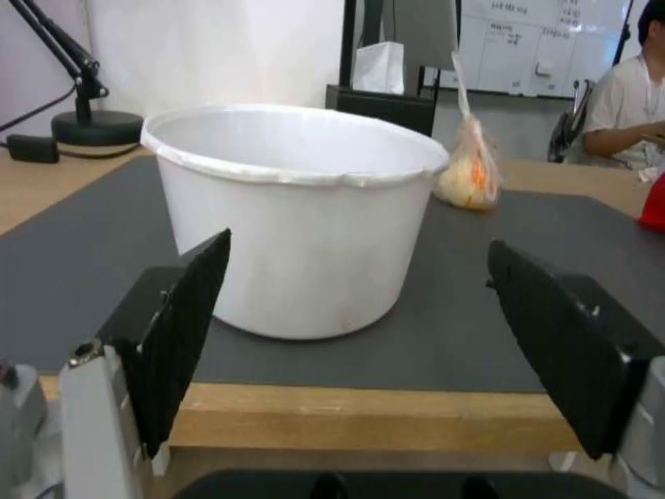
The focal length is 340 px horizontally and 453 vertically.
point 557,368 camera depth (centimetres):
9.3
point 532,416 camera depth (centimetres):
21.0
dist point 325,40 to point 285,21 (centimetres):
9.3
camera depth of point 448,82 (centimetres):
273.1
camera-to-point 285,21 distance (centimetres):
73.9
point 215,391 depth from viewpoint (centimetres):
19.7
point 325,40 depth from viewpoint (centimetres):
75.7
d(point 532,416, point 557,368) (centimetres):
14.4
